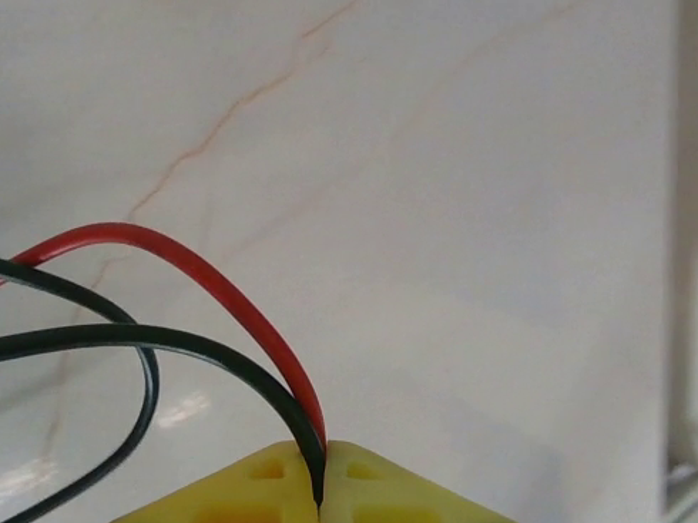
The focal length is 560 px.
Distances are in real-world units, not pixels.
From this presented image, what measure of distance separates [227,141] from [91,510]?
114mm

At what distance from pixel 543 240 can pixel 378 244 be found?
9.2 centimetres

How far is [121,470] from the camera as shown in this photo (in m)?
0.16

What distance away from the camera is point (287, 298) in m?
0.18

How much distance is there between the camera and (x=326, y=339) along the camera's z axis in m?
0.19

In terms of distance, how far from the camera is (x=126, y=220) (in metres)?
0.15

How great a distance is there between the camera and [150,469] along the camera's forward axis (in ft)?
0.54

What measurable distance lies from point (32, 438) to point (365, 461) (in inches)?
4.20

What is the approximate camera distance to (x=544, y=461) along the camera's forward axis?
286 millimetres

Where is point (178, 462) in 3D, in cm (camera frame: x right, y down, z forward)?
(-5.3, 6.2, 16.9)

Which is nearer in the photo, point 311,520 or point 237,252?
point 311,520

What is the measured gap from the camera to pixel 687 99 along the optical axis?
34.2 cm

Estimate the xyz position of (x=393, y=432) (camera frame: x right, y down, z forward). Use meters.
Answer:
(0.017, 0.067, 0.220)

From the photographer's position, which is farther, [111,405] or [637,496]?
[637,496]

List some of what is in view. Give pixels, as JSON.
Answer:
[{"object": "black strand", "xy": [202, 347]}]

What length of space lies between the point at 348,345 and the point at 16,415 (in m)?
0.11

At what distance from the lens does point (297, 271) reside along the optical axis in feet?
0.59

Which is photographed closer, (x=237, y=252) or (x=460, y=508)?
(x=460, y=508)
